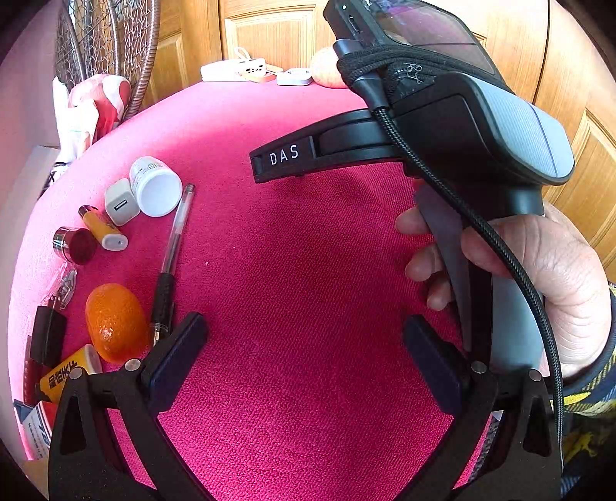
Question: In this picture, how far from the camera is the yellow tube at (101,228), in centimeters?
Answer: 12.5 centimeters

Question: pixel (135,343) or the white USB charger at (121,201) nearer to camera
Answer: Pixel (135,343)

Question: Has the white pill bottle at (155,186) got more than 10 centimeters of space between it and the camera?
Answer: Yes

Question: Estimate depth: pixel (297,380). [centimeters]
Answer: 9.7 centimeters

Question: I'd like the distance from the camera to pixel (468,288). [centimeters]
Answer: 8.4 centimeters

